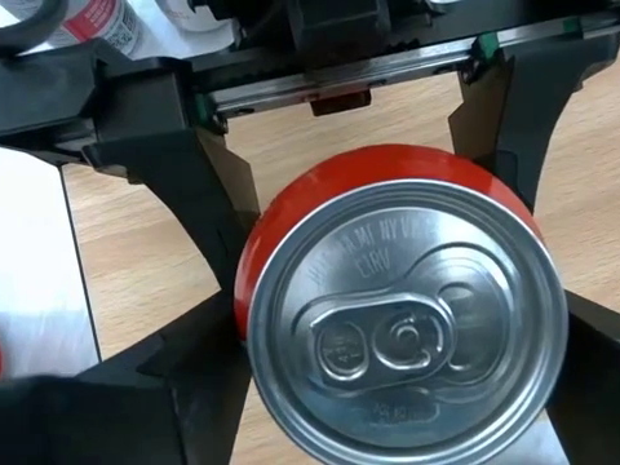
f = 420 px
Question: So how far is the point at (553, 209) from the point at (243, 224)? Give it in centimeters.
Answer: 15.1

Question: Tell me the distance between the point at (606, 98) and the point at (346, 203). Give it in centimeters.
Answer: 19.4

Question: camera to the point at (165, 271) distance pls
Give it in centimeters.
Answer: 21.3

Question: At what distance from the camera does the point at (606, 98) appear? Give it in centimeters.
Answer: 19.5

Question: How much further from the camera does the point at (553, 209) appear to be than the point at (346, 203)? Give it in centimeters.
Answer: 11.1

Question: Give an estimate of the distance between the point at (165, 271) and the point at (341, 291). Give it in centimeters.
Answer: 15.5

